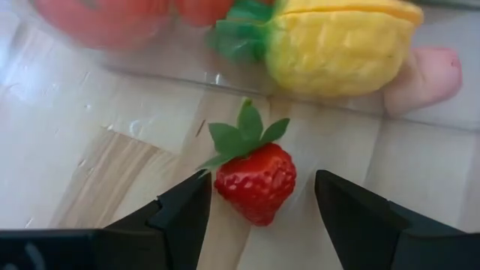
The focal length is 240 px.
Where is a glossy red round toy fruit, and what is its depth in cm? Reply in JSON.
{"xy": [207, 15], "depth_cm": 9.6}
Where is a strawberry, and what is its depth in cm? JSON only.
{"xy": [256, 172], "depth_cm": 8.8}
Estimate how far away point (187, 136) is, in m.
0.118
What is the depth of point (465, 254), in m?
0.043
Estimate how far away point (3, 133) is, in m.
0.117
